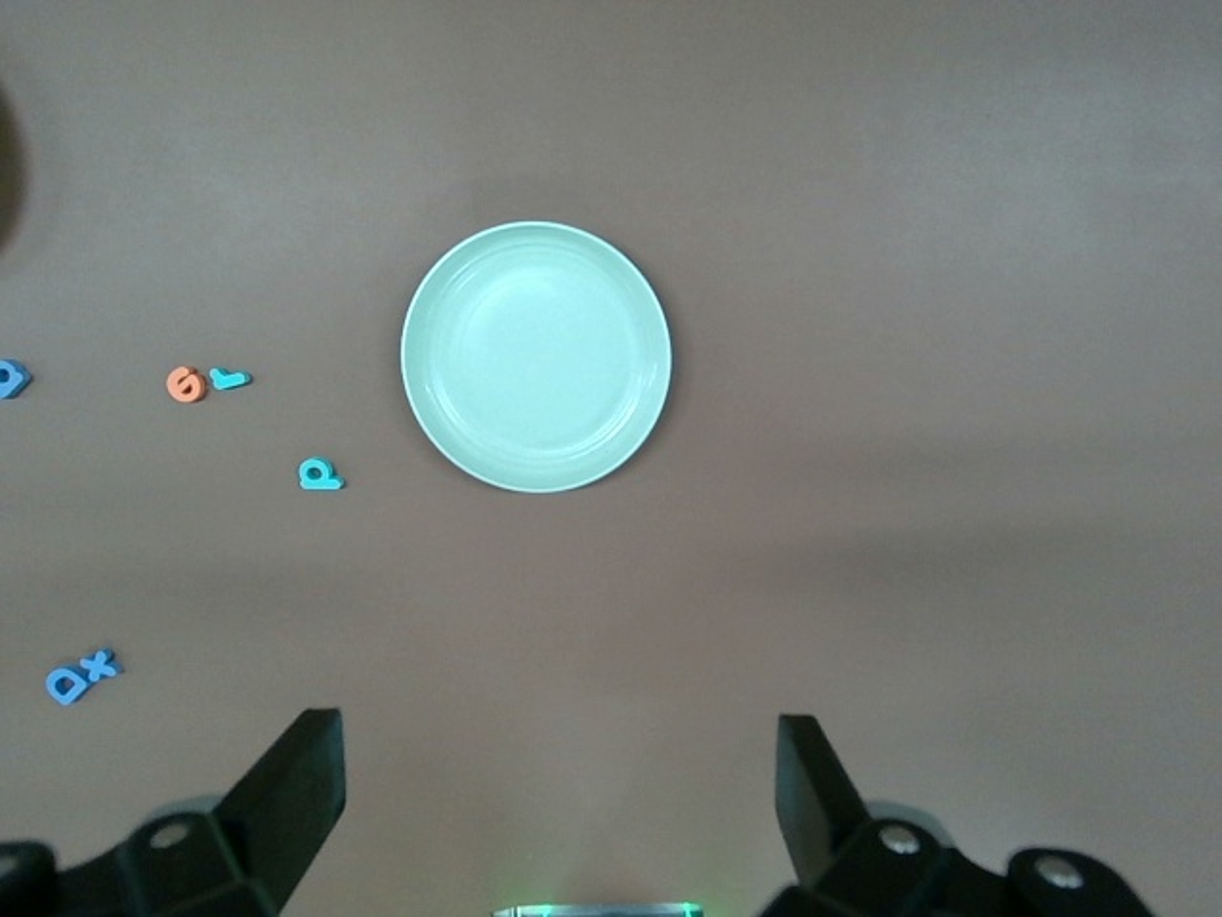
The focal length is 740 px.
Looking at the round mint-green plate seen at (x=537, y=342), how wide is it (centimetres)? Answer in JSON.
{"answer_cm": 19.6}

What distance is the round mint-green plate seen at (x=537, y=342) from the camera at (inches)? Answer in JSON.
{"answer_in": 22.0}

